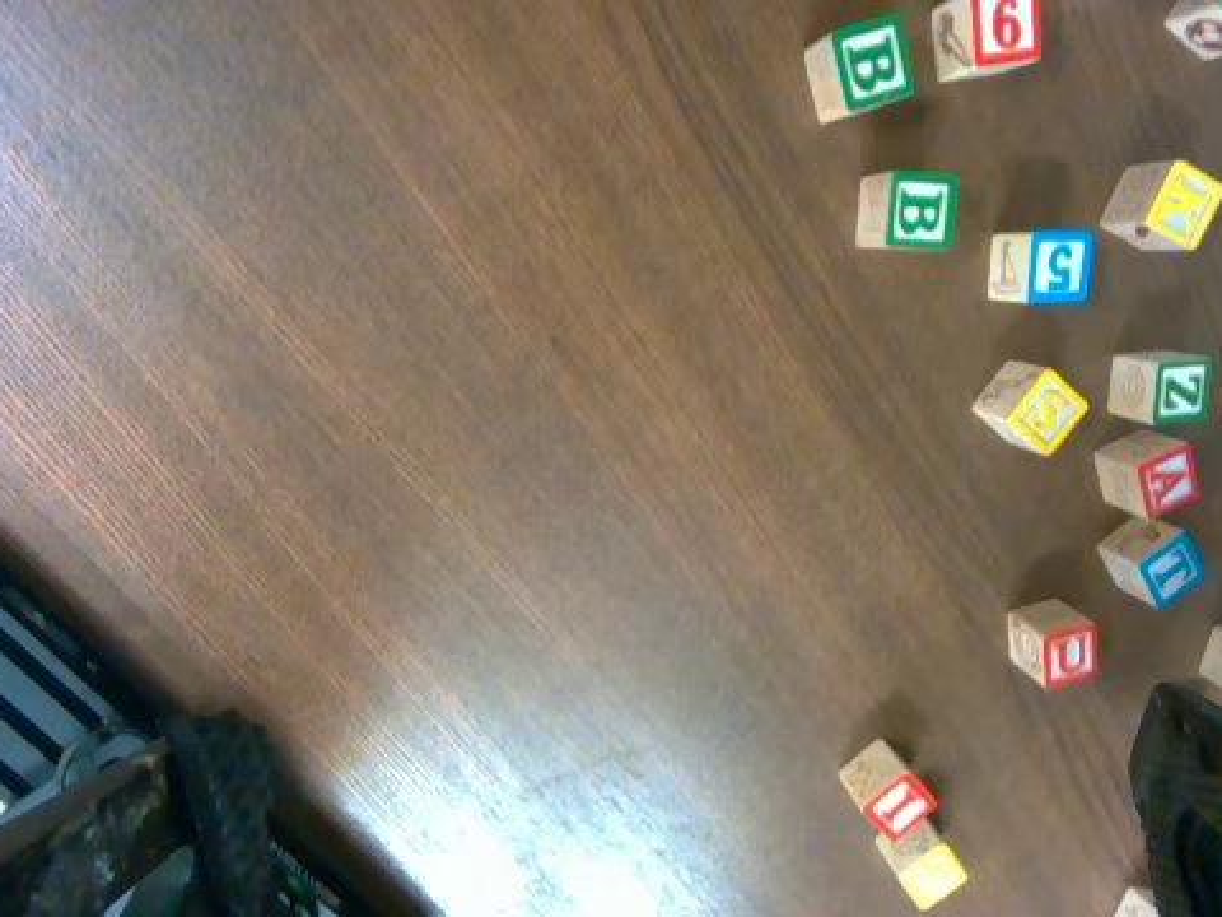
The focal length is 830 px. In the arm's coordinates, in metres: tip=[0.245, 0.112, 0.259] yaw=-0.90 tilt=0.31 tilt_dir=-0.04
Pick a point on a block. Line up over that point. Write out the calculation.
Block: pixel (1169, 194)
Going straight down, the gripper lands at: (546, 400)
Gap right in the picture ≈ 0.269 m
Gap up in the picture ≈ 0.090 m
Picture right, in the arm's axes = (cos(yaw), sin(yaw)) = (cos(-0.90), sin(-0.90)) = (0.622, -0.783)
Picture up, in the arm's axes = (-sin(yaw), cos(yaw)) = (0.783, 0.622)
Move = gap right × picture right + gap up × picture up = 0.269 × (0.622, -0.783) + 0.090 × (0.783, 0.622) = (0.238, -0.155) m
Goal = tip + move = (0.245, 0.112) + (0.238, -0.155) = (0.483, -0.043) m
Length of the move = √(0.238² + (-0.155)²) = 0.284 m
Lined up already (within 0.02 m)? 0.284 ≥ 0.02, so no
